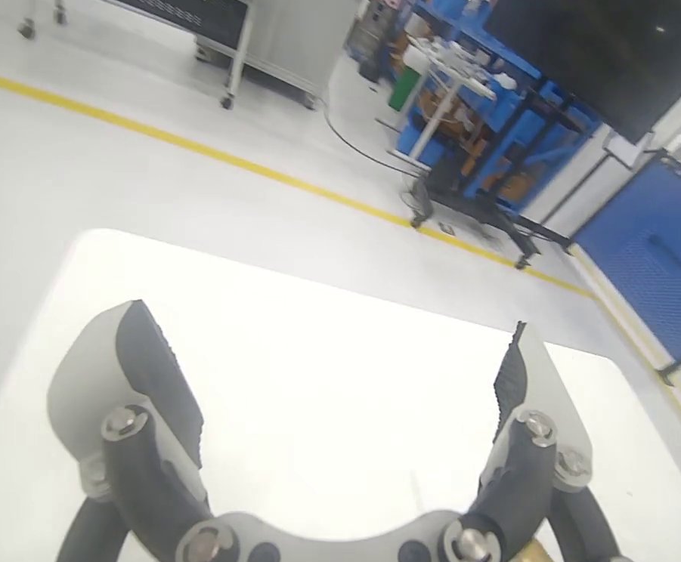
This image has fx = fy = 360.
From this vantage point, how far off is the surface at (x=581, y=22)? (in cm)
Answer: 180.2 cm
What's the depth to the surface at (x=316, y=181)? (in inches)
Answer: 87.1 in
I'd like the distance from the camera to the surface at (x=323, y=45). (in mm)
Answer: 2732 mm
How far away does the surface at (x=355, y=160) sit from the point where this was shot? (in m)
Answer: 2.732 m
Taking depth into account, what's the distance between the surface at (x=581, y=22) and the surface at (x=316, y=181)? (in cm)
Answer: 158.9 cm
